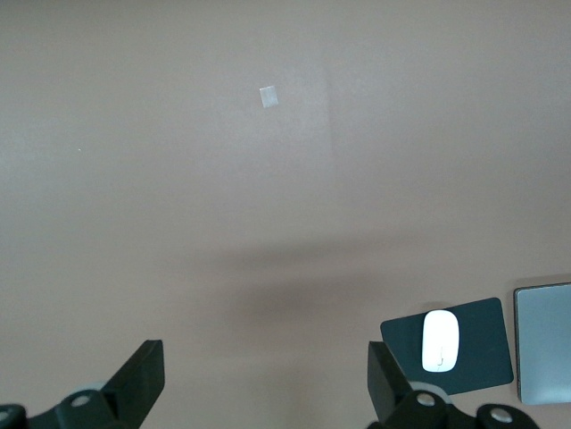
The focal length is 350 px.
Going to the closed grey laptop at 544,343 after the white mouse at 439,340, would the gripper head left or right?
right

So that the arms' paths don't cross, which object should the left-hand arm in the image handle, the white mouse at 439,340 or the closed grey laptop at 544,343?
the white mouse

